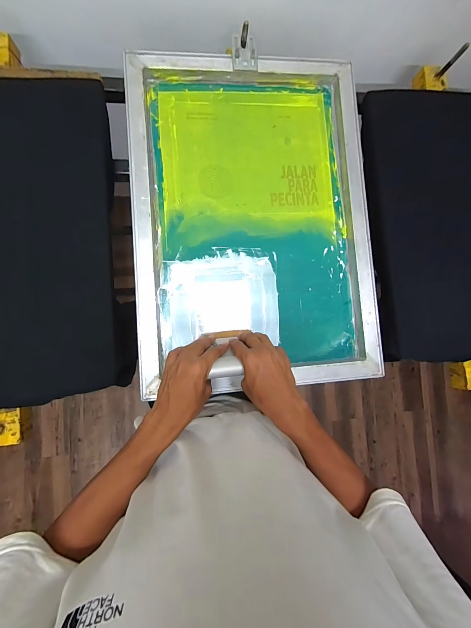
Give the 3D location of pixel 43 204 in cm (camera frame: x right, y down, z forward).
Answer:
(-37.4, -21.3, 51.0)

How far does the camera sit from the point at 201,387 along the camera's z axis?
370 millimetres

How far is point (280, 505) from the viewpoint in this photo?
25.2 cm

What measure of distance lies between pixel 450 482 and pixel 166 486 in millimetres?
2012

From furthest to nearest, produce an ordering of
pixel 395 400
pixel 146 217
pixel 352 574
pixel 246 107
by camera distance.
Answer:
pixel 395 400, pixel 246 107, pixel 146 217, pixel 352 574

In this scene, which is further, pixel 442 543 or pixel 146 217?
pixel 442 543

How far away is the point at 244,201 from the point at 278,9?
0.435 metres

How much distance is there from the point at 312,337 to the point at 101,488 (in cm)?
42.2

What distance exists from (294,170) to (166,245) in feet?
1.025

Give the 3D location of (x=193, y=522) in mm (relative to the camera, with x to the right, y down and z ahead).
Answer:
(-36, 175, 221)

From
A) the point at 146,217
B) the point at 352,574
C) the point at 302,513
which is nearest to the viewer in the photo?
the point at 352,574

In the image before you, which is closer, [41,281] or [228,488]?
[228,488]

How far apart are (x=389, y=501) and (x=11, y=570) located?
1.301 feet

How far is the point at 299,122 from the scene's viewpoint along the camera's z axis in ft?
1.844

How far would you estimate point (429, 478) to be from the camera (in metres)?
1.524

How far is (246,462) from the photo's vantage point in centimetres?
30.6

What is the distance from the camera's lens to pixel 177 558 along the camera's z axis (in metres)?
0.195

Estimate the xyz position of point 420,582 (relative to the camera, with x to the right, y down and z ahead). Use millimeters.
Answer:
(173, 251, 245)

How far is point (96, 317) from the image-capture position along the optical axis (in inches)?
24.49

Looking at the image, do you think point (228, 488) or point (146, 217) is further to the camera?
point (146, 217)

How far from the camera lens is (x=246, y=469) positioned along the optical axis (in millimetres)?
295

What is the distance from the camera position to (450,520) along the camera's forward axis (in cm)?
152.6

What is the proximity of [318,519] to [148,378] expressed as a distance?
33.4 cm
